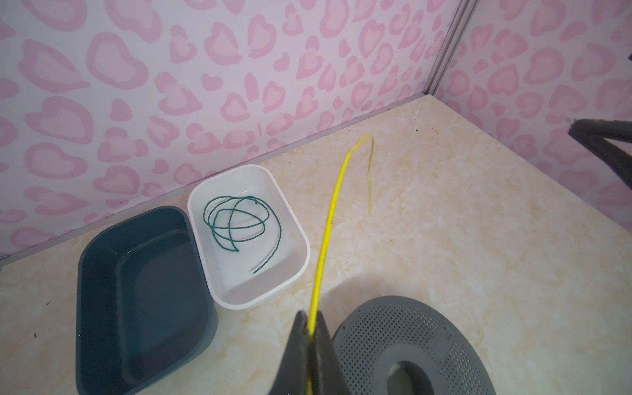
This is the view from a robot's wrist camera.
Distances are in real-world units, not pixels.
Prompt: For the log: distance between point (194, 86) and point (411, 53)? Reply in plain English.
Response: That's roughly 57.3 cm.

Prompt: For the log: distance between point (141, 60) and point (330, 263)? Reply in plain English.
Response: That's roughly 44.0 cm.

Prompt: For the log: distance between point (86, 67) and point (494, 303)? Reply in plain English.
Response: That's roughly 72.9 cm.

